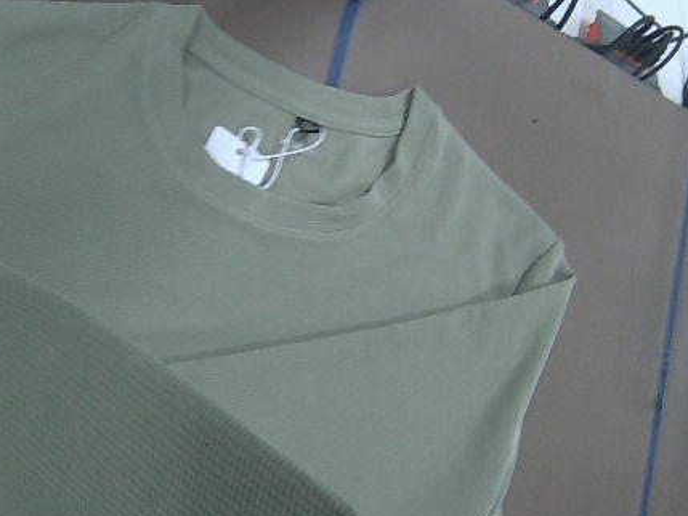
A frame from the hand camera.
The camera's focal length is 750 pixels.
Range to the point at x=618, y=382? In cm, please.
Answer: 66.0
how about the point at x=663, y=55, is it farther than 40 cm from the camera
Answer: yes
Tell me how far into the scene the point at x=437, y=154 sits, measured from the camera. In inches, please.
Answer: 21.7
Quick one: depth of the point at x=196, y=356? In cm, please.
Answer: 42.2
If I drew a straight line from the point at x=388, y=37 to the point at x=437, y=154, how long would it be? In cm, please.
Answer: 9.0
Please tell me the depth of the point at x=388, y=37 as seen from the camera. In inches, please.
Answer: 20.9
